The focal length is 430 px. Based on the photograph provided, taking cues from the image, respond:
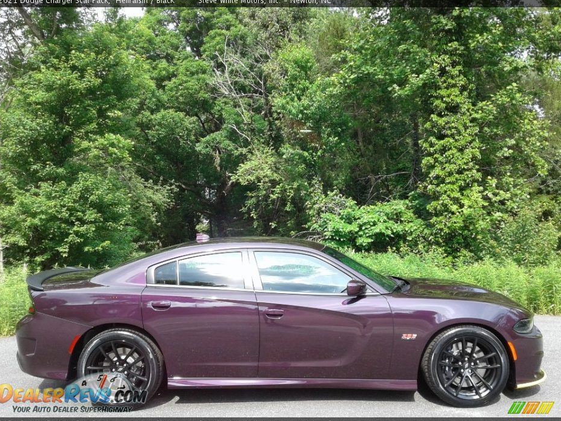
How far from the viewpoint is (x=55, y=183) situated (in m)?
16.4

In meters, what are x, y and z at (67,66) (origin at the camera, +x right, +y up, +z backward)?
(-8.03, 5.41, -16.32)

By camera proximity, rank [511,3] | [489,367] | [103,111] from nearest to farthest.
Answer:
1. [489,367]
2. [511,3]
3. [103,111]

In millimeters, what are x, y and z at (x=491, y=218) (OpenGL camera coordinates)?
(6367, -256, -13094)

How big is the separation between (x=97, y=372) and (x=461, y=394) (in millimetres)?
3257

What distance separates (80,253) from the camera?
56.0 ft

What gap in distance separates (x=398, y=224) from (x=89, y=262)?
12021 mm

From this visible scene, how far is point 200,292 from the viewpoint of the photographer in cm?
394

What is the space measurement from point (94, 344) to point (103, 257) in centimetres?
1506

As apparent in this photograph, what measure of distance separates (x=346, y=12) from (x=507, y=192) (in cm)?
1125

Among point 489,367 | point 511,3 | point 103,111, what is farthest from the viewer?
point 103,111

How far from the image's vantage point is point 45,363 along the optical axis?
388 cm

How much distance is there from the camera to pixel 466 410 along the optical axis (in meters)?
3.75

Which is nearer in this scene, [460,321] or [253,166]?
[460,321]

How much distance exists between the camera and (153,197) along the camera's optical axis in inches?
972

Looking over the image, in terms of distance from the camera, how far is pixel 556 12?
14.3m

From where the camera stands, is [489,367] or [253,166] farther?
[253,166]

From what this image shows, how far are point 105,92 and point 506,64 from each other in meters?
14.9

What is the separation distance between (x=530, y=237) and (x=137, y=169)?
2261 cm

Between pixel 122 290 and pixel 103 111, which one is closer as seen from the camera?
pixel 122 290

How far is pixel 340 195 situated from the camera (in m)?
17.4

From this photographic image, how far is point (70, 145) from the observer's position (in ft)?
56.0

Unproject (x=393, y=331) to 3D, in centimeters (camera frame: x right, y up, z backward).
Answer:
(100, -106, -382)
